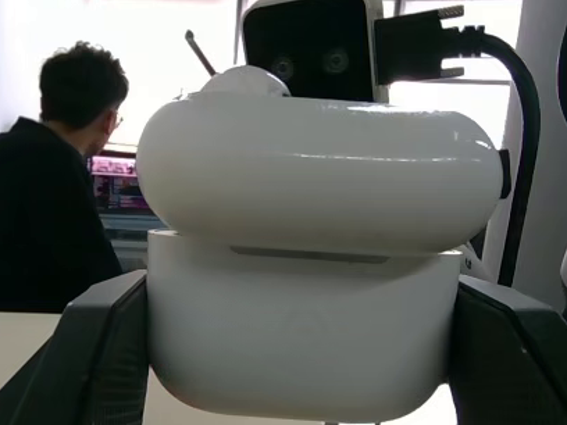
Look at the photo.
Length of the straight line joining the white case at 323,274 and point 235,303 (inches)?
0.6 inches

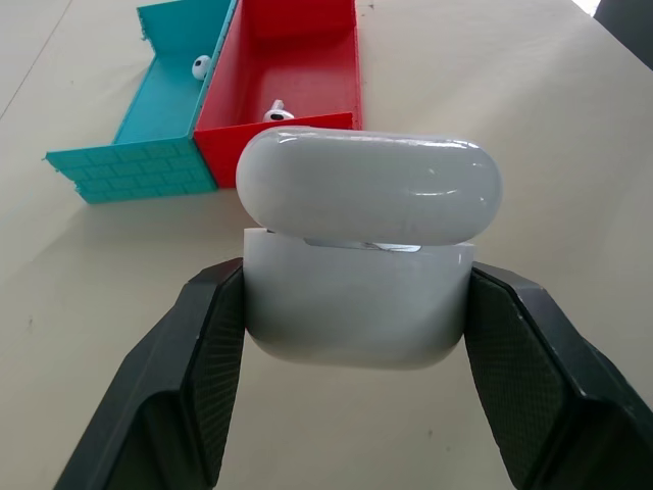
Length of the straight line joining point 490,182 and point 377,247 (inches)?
1.0 inches

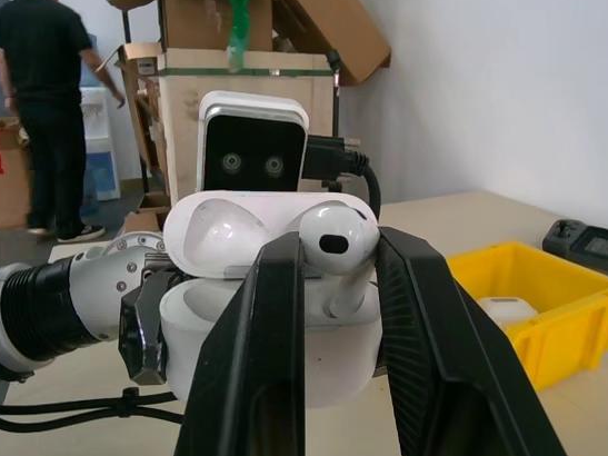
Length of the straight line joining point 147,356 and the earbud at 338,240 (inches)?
2.4 inches

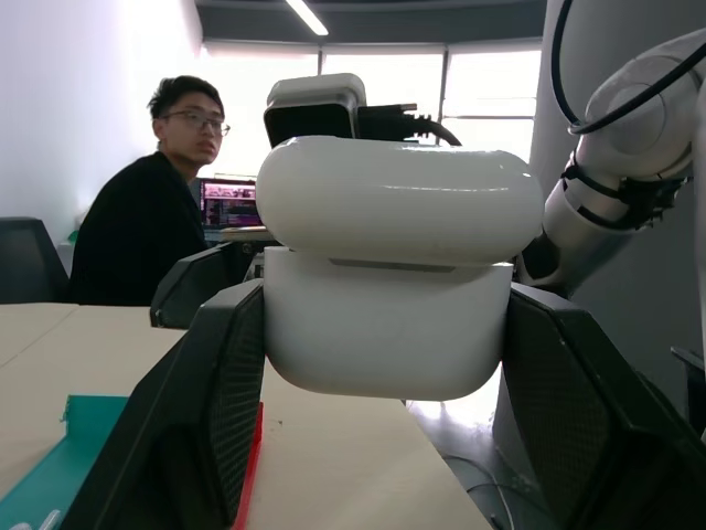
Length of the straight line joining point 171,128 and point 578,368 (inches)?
45.9 inches

